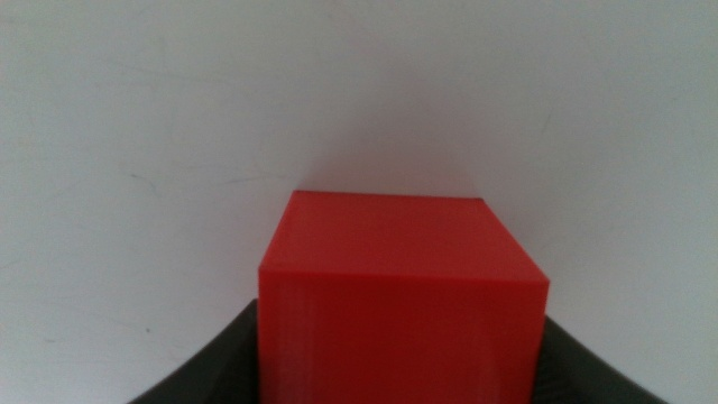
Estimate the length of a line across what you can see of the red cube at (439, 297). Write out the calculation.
True size ~ 4.8 cm
Opposite edges: (258, 297), (546, 297)
Size in pixels = 546 - 258 = 288 px
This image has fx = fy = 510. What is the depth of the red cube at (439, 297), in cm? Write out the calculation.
Depth = focal length * true size / size in pixels = 510 * 4.8 / 288 = 8.5 cm
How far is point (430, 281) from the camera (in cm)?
8.4
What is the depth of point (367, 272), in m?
0.08
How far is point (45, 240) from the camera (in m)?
0.13
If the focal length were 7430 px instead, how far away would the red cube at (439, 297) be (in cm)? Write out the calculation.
Depth = focal length * true size / size in pixels = 7430 * 4.8 / 288 = 123.8 cm
